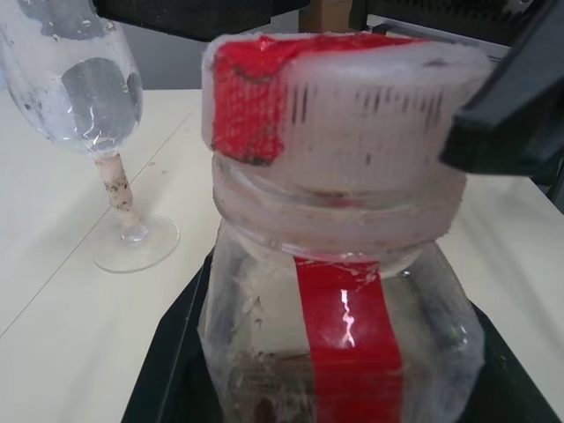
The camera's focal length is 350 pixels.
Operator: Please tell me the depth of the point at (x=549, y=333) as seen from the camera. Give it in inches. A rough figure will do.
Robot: 8 inches.
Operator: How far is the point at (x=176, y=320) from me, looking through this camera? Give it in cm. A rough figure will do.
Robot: 7 centimeters.
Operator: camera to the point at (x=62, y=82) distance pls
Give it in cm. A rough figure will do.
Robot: 19 centimeters.
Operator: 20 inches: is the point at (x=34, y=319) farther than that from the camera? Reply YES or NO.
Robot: NO.
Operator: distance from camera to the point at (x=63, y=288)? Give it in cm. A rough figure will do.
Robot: 25 centimeters.
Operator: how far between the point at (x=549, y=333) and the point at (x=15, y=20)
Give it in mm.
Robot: 334 millimeters.
